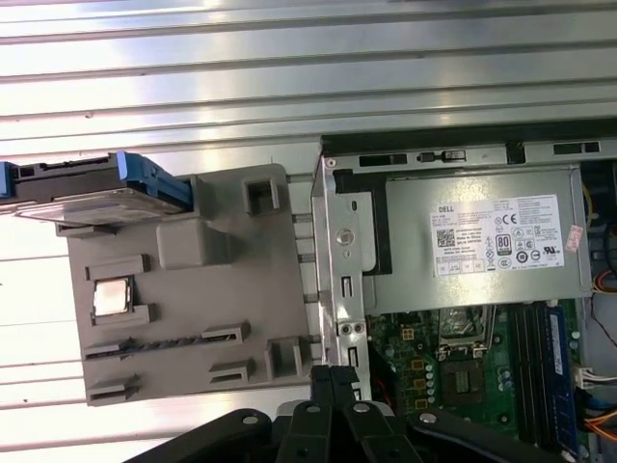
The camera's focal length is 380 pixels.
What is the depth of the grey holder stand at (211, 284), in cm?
36.5
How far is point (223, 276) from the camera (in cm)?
36.7
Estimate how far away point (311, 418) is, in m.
0.109
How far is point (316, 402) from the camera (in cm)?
11.9
